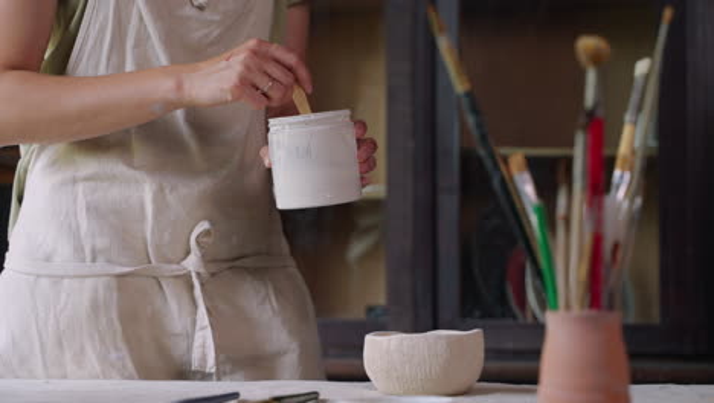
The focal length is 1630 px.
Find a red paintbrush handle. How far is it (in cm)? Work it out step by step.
Location: (595, 206)
Edge pixels: (595, 116), (597, 309)
Apparent size = √((597 − 595)² + (309 − 116)²) = 193 px
Real size ≈ 15.4 cm
Distance from the camera = focal length × real size / apparent size = 1630 × 15.4 / 193 = 130.1 cm
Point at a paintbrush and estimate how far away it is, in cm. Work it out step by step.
Location: (641, 156)
Edge pixels: (614, 299), (668, 6)
Apparent size = √((668 − 614)² + (299 − 6)²) = 298 px
Real size ≈ 24.8 cm
Distance from the camera = focal length × real size / apparent size = 1630 × 24.8 / 298 = 135.7 cm
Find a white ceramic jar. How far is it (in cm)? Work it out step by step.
Location: (315, 161)
Edge pixels: (310, 115), (318, 206)
Apparent size = √((318 − 310)² + (206 − 115)²) = 91 px
Real size ≈ 10.1 cm
Distance from the camera = focal length × real size / apparent size = 1630 × 10.1 / 91 = 180.9 cm
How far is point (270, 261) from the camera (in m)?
2.008
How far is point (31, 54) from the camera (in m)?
1.827
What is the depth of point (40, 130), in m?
1.820
